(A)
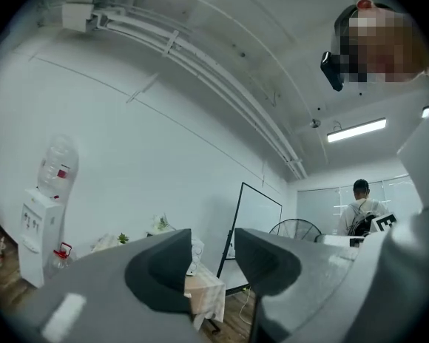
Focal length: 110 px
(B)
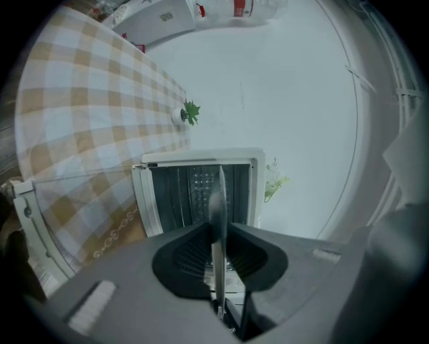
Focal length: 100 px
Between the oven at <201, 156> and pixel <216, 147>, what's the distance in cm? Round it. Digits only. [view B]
39
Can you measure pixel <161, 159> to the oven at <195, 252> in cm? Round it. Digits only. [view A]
91
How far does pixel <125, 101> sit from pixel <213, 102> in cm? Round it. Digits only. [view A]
130
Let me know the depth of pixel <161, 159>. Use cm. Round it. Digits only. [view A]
109
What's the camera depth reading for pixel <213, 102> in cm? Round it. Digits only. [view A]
172
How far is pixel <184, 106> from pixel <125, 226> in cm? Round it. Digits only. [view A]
154
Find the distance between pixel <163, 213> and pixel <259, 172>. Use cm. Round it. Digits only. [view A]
182
